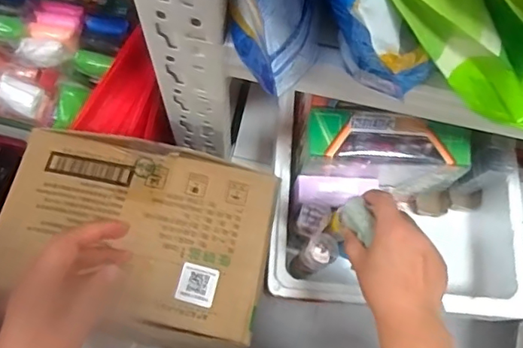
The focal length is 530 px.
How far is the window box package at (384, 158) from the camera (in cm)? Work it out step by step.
Opposite edges: (304, 136), (468, 170)
Real size ≈ 20.9 cm
Size in pixels = √((468 − 304)² + (170 − 136)²) = 167 px
Distance = focal length × real size ÷ size in pixels = 530 × 20.9 ÷ 167 = 66.3 cm
